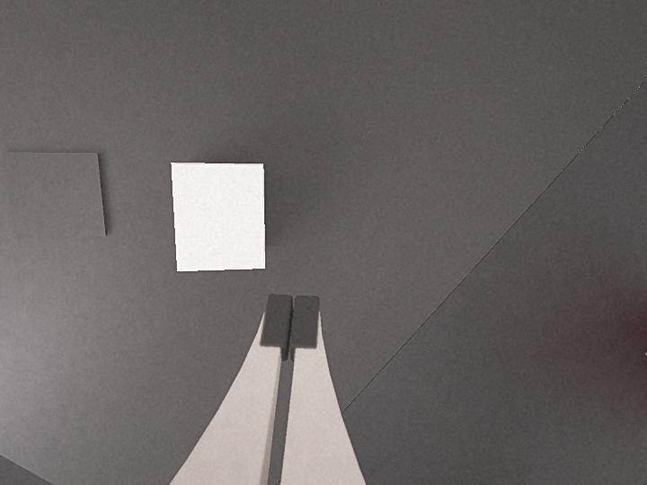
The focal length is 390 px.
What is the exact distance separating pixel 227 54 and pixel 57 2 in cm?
12.1

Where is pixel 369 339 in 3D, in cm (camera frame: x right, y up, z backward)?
(4.4, -9.1, -36.6)

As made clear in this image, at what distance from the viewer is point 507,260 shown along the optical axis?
1.254 metres

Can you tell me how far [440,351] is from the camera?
4.152 feet

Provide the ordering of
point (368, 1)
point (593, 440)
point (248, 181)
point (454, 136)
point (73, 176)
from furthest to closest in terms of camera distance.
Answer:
point (593, 440) > point (454, 136) > point (368, 1) > point (73, 176) > point (248, 181)

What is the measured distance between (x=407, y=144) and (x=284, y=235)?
0.135 meters

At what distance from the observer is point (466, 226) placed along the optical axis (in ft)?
1.195

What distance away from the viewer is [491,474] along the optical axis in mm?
1389

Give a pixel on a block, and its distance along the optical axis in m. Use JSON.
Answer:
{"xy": [218, 216], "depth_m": 0.257}

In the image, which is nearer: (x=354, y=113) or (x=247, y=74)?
(x=247, y=74)

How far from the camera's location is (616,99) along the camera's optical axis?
370 millimetres

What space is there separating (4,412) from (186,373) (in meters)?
0.145

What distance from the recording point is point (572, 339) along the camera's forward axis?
1354mm

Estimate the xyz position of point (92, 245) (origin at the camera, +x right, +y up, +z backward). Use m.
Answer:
(-0.184, -0.002, -0.307)

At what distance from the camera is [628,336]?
4.583 ft

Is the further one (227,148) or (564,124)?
(564,124)

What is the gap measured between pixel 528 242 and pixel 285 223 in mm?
1160

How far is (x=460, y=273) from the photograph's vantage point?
0.371 meters
